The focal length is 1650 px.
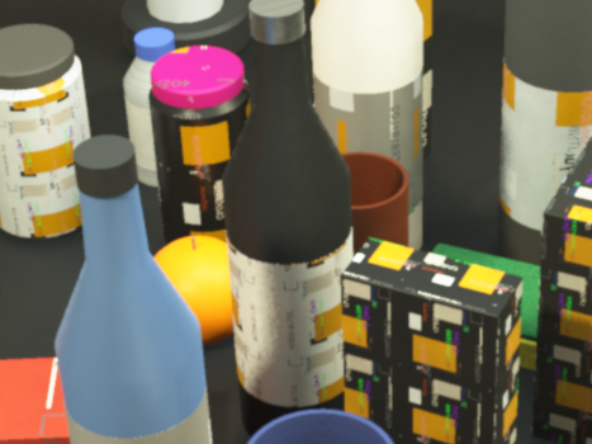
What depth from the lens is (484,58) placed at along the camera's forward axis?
144.7 centimetres

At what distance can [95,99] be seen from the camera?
1420 mm

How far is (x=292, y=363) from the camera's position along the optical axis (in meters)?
1.009

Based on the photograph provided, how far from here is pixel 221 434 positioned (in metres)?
1.070

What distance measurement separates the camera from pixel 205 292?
1.100 m

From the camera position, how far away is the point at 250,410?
1.051 metres

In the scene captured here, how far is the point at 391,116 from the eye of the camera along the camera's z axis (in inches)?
44.59

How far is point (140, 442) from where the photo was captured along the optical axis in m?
0.853
